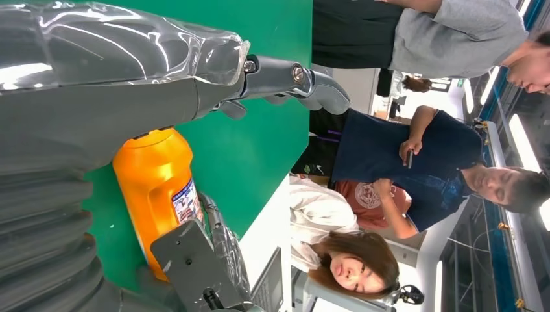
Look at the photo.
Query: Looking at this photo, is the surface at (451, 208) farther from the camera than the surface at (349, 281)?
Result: yes
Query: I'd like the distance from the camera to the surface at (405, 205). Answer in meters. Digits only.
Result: 1.43
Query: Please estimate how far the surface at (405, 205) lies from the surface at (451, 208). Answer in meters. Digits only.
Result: 0.20
